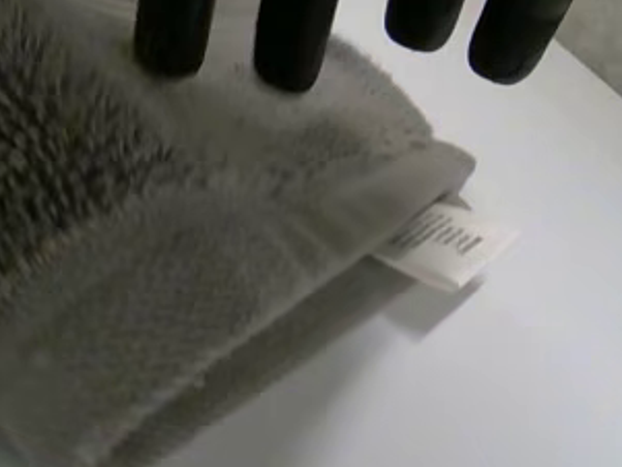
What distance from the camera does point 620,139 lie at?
544 millimetres

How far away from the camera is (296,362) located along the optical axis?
29.5cm

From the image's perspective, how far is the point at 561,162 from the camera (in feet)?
1.605

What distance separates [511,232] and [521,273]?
2.1 centimetres

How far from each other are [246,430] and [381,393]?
0.062 metres

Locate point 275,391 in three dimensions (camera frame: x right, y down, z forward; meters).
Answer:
(-0.013, 0.057, 0.292)

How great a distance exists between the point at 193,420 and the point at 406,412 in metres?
0.094

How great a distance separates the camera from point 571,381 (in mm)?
376

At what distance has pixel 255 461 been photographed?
272 mm

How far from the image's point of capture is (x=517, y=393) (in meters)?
0.354

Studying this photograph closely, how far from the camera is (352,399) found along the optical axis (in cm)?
30.8

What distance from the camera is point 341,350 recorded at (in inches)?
12.54

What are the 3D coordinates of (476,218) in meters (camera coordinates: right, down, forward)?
(0.077, -0.007, 0.402)
